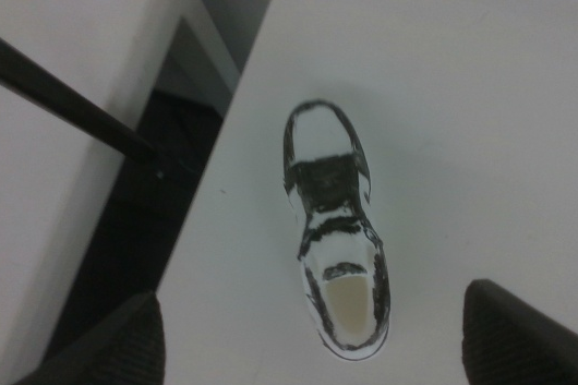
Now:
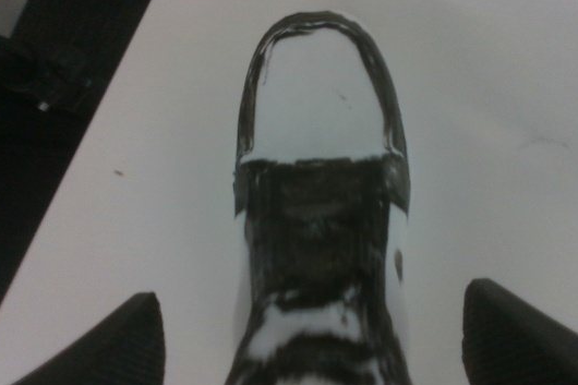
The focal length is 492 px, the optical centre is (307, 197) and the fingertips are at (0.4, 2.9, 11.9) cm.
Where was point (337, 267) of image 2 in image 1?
[339, 195]
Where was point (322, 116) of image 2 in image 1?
[323, 138]
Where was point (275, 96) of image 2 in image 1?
[301, 135]
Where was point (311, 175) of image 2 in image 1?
[322, 164]
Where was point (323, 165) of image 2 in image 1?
[327, 159]
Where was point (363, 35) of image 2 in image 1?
[336, 106]
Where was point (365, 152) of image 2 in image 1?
[344, 151]
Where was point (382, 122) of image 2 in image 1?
[350, 140]
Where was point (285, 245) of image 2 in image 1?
[316, 191]
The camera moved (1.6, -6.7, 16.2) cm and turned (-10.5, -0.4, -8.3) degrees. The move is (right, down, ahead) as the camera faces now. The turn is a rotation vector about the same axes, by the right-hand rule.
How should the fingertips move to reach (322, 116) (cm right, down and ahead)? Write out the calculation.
Same point in image 1: (323, 138)
Lens distortion: small
Corrected for the turn = (323, 138) rotated by (10.5, 0.4, 8.3) degrees = (343, 47)
Disparity in y = 47 - 116 = -69 px
Pixels from centre = 47 - 197 = -150 px
Depth = (focal length * move down - pixels from centre * move ahead) / disparity = (492 * (-6.7) - (-150) * 16.2) / (-69) = (-3296.4 - (-2430)) / (-69) = -866.4 / (-69) = 12.6 cm
Right of the camera = (x - centre x) * depth / focal length = (322 - 307) * 12.6 / 492 = 0.4 cm
Down from the camera = (y - centre y) * depth / focal length = (116 - 197) * 12.6 / 492 = -2.1 cm
From the fingertips = (right, down, depth) - fingertips = (0.4, -2.1, 12.6) - (0.4, 2.9, 11.9) = (0.0, -5.0, 0.7) cm
Would the fingertips close on that exact spot? no
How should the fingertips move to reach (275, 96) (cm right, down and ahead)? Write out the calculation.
Same point in image 1: (301, 135)
Lens distortion: small
Corrected for the turn = (301, 135) rotated by (10.5, 0.4, 8.3) degrees = (320, 40)
Disparity in y = 40 - 96 = -56 px
Pixels from centre = 40 - 197 = -157 px
Depth = (focal length * move down - pixels from centre * move ahead) / disparity = (492 * (-6.7) - (-157) * 16.2) / (-56) = (-3296.4 - (-2543.4)) / (-56) = -753 / (-56) = 13.4 cm
Right of the camera = (x - centre x) * depth / focal length = (275 - 307) * 13.4 / 492 = -0.9 cm
Down from the camera = (y - centre y) * depth / focal length = (96 - 197) * 13.4 / 492 = -2.8 cm
From the fingertips = (right, down, depth) - fingertips = (-0.9, -2.8, 13.4) - (0.4, 2.9, 11.9) = (-1.3, -5.7, 1.5) cm
Would the fingertips close on that exact spot? no
